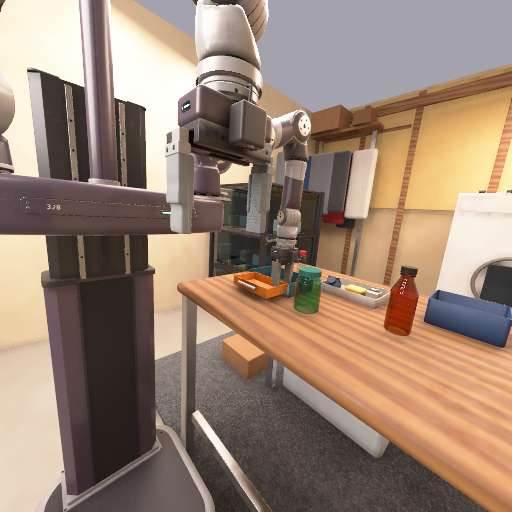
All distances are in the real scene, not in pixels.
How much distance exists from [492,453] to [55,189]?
68.9 centimetres

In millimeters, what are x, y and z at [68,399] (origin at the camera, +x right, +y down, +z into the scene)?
(-482, 369, 576)

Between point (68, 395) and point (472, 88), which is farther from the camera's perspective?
point (472, 88)

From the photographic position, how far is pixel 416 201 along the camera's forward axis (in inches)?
103.70

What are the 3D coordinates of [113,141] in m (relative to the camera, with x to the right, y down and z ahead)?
(-0.313, -0.251, 0.492)

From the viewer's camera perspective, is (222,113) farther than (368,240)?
No

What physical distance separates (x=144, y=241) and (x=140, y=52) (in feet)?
6.771

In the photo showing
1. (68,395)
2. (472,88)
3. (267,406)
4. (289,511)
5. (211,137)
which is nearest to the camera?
(211,137)

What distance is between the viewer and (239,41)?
0.203 meters

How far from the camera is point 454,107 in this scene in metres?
2.332

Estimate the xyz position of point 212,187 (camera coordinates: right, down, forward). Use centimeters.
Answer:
(-9.6, -15.1, 49.5)

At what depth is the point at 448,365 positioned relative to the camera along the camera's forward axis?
18.92 inches

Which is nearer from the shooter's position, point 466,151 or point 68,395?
point 68,395

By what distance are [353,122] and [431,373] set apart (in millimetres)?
3153

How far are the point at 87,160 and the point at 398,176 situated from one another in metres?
3.179

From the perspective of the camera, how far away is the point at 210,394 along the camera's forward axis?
132.2cm

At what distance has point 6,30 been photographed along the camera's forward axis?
133.9 cm

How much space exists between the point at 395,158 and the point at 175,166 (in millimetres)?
3307

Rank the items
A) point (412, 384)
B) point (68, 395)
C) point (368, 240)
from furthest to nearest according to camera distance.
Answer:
point (368, 240), point (68, 395), point (412, 384)

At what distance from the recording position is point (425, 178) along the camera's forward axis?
2.555 meters

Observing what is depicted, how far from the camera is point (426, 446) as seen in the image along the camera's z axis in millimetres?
307

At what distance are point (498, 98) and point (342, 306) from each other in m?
2.915

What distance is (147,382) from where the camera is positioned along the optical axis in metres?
0.715
